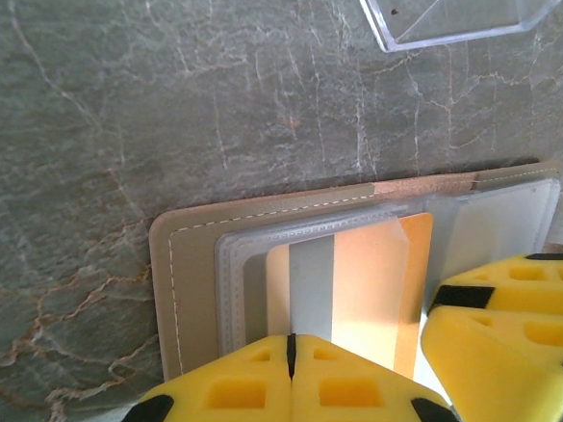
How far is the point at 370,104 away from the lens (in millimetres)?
95

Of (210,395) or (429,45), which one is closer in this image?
(210,395)

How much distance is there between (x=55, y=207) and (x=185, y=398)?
0.131 ft

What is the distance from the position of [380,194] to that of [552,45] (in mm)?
87

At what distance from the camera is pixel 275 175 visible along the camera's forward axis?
0.088 metres

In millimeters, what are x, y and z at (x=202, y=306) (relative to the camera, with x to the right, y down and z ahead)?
(-18, 22, 86)

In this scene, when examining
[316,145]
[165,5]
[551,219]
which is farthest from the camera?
[551,219]

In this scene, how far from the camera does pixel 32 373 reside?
2.89 inches

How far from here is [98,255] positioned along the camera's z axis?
73 millimetres

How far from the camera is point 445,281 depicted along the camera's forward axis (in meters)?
0.122

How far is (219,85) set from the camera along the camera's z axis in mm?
75

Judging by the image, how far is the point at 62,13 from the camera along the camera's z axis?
5.9 centimetres

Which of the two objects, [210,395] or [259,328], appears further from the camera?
[259,328]

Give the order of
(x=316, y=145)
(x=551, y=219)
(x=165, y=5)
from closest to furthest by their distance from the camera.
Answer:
(x=165, y=5)
(x=316, y=145)
(x=551, y=219)

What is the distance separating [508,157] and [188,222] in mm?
119

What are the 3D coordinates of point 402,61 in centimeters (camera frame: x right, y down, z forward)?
(3.1, -3.8, 9.6)

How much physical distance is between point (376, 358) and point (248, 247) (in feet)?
0.203

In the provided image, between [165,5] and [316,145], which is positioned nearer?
[165,5]

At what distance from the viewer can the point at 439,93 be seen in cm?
10.7

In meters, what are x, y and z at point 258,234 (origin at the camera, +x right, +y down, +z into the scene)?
(-0.005, 0.005, 0.087)

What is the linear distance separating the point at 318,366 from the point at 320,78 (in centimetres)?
6.2

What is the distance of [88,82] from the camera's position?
6.3 cm

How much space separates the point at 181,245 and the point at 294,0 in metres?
0.055
